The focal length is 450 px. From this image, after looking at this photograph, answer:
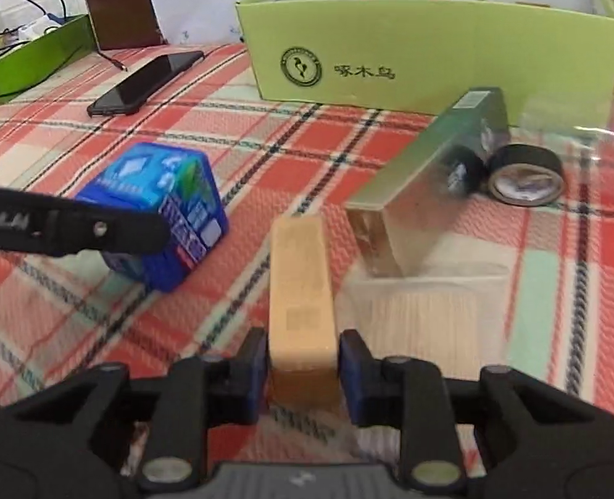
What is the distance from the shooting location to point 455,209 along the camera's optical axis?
0.226 m

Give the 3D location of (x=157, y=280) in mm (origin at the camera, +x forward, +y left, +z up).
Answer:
(215, 73, -15)

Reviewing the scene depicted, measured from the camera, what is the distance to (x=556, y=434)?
0.062 m

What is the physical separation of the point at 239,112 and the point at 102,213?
23.4 cm

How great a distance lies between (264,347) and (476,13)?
23.3 centimetres

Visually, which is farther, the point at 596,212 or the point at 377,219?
the point at 596,212

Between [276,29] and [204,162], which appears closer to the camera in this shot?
[204,162]

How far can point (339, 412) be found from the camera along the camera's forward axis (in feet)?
0.541

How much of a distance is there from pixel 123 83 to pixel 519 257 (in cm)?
43.8

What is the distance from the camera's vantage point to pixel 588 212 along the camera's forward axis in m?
0.219

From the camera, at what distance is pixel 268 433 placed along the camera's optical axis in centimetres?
16.3

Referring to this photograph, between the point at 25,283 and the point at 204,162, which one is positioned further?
the point at 25,283

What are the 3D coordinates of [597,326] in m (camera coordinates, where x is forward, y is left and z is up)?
(0.170, -0.127, -0.035)

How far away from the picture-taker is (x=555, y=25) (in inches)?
8.58

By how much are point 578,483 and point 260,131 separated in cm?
31.1

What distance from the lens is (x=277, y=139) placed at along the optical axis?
31.4 cm

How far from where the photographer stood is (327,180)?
0.896 ft

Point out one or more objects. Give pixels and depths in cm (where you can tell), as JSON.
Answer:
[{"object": "black tape roll", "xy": [525, 176], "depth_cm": 22.4}, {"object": "clear tub", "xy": [414, 315]}, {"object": "long teal-gold carton", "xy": [429, 185], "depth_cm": 20.3}, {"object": "open lime-green shoebox", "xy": [429, 37], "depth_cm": 26.5}, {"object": "narrow tan carton", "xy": [303, 296], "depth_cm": 14.3}]
